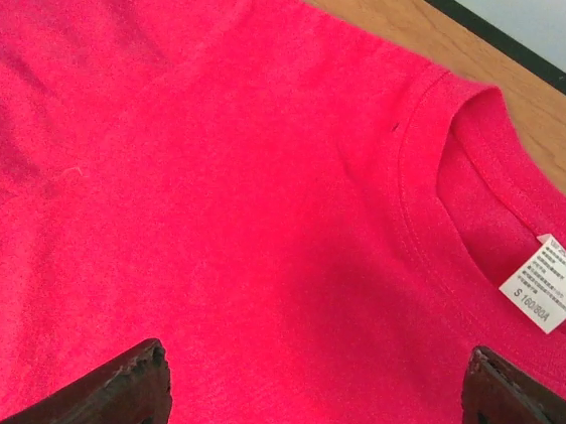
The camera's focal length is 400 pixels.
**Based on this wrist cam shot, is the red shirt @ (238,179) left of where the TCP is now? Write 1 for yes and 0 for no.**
1

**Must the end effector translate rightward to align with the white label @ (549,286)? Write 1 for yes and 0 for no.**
1

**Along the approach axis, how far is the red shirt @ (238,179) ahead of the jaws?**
9.0 cm

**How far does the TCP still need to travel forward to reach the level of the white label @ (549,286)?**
5.8 cm

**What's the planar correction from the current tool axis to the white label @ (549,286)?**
right: 9.2 cm; down: 2.1 cm

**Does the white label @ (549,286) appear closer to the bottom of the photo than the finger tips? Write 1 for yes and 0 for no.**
0

